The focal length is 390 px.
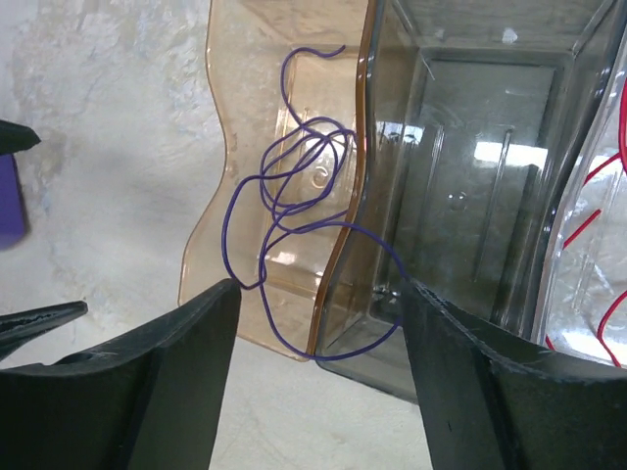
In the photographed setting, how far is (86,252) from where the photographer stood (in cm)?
33.0

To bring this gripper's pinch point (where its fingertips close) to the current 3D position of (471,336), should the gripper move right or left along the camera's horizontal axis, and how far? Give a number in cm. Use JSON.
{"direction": "right", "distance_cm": 3.5}

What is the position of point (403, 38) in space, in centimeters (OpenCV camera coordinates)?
(3.7, -9.1, 17.1)

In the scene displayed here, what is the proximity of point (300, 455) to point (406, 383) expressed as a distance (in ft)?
0.457

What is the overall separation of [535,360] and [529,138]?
148mm

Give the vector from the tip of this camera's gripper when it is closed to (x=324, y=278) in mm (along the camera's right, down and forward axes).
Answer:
(3, -1, 20)

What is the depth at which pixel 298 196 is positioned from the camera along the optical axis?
238 millimetres

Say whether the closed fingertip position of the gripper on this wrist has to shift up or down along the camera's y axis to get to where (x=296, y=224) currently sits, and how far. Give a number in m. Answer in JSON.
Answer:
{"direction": "up", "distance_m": 0.028}

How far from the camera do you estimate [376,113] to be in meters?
0.161

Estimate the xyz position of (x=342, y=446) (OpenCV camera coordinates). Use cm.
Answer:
(1.3, 13.1, 24.5)

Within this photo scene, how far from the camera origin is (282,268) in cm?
24.8

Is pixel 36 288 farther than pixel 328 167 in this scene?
Yes

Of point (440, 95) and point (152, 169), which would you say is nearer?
point (440, 95)

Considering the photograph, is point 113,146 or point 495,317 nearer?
point 495,317

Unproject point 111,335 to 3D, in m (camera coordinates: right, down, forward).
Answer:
(-0.180, 0.081, 0.328)

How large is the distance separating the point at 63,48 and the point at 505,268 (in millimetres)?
373

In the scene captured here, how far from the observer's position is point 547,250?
5.79 inches

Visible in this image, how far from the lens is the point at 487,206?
194 mm

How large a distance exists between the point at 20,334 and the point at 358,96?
0.171 m

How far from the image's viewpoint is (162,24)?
0.884ft

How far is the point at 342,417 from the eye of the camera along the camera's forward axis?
0.243 meters

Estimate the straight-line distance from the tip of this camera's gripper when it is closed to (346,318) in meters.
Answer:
0.054

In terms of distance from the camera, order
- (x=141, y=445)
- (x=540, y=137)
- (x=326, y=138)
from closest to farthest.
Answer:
(x=141, y=445) < (x=540, y=137) < (x=326, y=138)

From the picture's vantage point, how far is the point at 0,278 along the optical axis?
0.390 meters

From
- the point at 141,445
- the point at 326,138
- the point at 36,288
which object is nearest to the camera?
the point at 141,445

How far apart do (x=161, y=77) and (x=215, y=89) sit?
11.7 centimetres

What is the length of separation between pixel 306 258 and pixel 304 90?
0.331 ft
